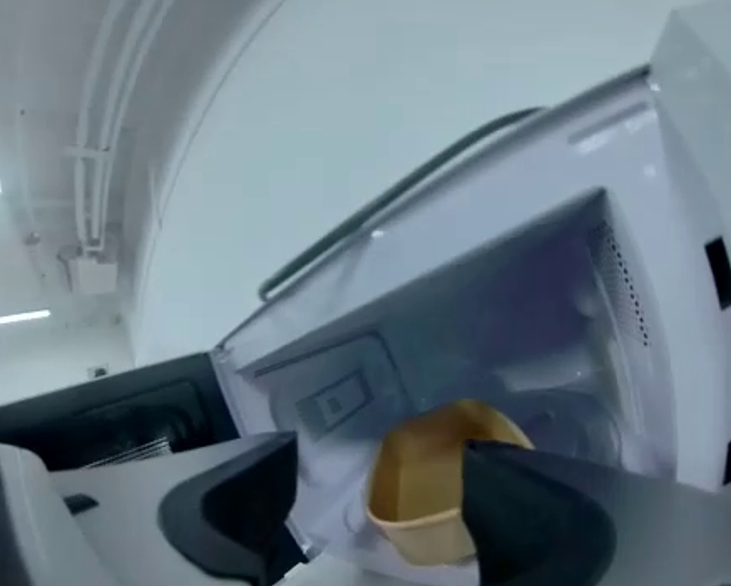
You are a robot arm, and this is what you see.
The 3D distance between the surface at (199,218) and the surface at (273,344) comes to 1.254 metres.
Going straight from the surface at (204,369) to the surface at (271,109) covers 0.871 metres.
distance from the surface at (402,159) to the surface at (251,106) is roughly 0.740 metres
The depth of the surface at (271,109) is 0.731 metres.
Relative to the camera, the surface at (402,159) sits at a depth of 0.485 metres.
